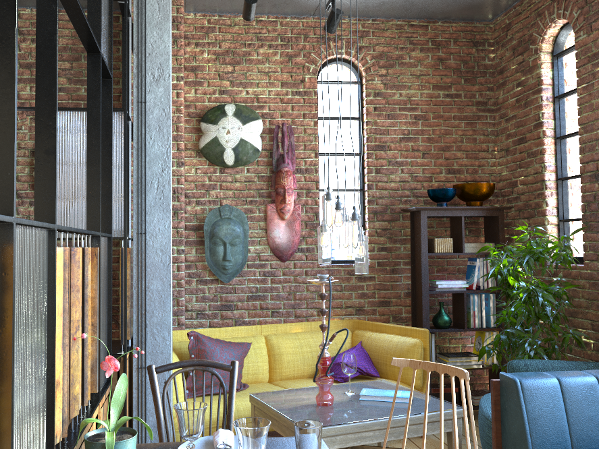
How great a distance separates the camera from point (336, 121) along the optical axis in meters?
5.17

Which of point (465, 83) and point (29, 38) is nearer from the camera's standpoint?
point (29, 38)

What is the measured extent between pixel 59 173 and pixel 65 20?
2.31m

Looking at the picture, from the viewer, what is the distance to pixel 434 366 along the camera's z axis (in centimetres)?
193

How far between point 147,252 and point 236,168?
1.77m

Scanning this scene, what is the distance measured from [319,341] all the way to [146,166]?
83.3 inches

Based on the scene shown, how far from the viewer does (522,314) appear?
391 cm

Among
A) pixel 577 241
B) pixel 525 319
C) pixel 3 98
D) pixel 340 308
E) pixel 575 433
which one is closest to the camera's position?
pixel 3 98

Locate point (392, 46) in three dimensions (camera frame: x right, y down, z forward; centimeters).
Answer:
(79, -153, 517)

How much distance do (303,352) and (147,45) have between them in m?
2.51

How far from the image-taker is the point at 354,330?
496 centimetres

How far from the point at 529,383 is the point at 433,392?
7.89 ft

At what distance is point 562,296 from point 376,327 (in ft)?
4.53

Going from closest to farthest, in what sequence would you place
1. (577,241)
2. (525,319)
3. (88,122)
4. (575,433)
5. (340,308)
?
(88,122) → (575,433) → (525,319) → (577,241) → (340,308)

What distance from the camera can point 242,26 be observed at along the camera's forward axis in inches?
194

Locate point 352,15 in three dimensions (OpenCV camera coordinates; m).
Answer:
(0.44, -1.77, 5.08)

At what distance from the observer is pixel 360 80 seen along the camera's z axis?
5.18 metres

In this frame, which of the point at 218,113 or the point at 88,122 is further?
the point at 218,113

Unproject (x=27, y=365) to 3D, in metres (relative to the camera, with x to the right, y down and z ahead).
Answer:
(-0.56, 0.29, 1.19)

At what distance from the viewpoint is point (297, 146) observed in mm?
4966

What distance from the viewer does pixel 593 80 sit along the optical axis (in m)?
4.06

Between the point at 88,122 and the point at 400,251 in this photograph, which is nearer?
the point at 88,122

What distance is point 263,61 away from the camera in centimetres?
494
